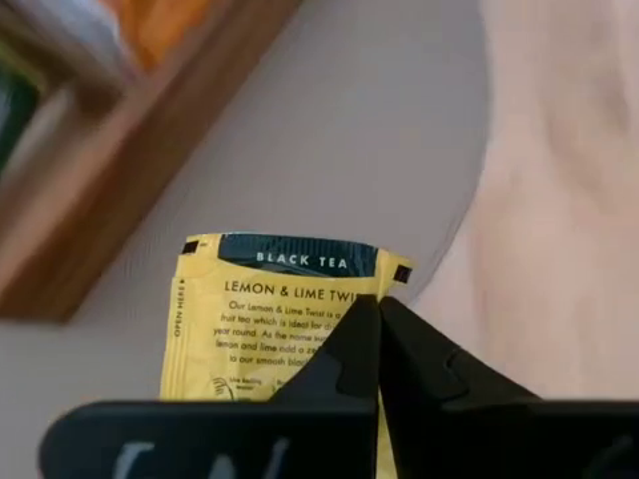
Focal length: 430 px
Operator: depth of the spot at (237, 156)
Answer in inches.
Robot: Estimated at 7.5 inches.
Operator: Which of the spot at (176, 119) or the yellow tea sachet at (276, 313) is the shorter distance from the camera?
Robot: The yellow tea sachet at (276, 313).
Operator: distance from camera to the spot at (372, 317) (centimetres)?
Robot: Somewhere near 9.0 centimetres.
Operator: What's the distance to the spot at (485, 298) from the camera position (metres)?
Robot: Its depth is about 0.185 metres.
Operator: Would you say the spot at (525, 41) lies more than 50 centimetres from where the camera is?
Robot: no
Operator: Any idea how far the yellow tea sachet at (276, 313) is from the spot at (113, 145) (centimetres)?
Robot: Best guess: 8.1 centimetres.
